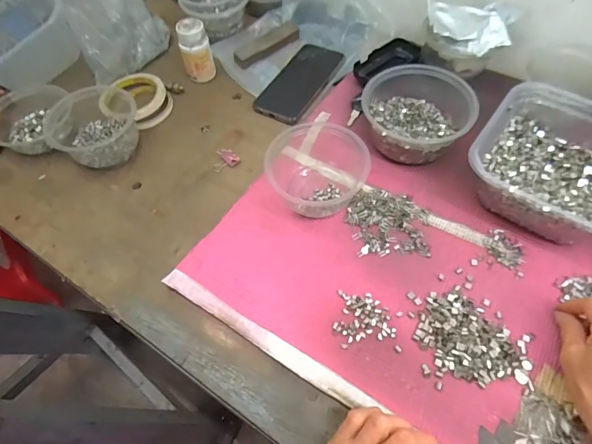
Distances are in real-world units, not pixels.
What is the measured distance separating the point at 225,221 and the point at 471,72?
0.41m

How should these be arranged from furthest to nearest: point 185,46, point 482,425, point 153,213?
1. point 185,46
2. point 153,213
3. point 482,425

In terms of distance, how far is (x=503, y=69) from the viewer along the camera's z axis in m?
0.59

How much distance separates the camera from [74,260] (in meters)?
0.47

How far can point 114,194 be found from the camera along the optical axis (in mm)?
518

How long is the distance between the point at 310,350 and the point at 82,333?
79.5 centimetres

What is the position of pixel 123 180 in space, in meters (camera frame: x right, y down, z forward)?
(-0.226, -0.054, 0.529)

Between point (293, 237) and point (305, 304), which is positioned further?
point (293, 237)

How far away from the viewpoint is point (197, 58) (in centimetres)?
59.7

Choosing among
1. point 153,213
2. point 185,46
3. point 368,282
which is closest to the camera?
point 368,282

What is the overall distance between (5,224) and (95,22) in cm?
33.1

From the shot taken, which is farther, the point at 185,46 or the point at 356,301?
the point at 185,46

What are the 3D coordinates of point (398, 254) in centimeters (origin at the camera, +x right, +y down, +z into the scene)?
(11.4, 3.6, 44.8)

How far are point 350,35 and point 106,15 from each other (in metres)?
0.38

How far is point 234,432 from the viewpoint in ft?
3.24

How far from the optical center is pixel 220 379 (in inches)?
15.58

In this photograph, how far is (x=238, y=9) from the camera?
2.171ft

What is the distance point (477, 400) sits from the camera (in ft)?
1.21

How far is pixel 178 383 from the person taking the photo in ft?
3.31

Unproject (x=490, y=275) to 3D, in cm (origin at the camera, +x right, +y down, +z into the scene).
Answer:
(20.8, 5.7, 43.1)

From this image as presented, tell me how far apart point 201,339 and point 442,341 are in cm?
24.1

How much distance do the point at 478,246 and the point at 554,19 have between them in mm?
352

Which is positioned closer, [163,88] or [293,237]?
[293,237]
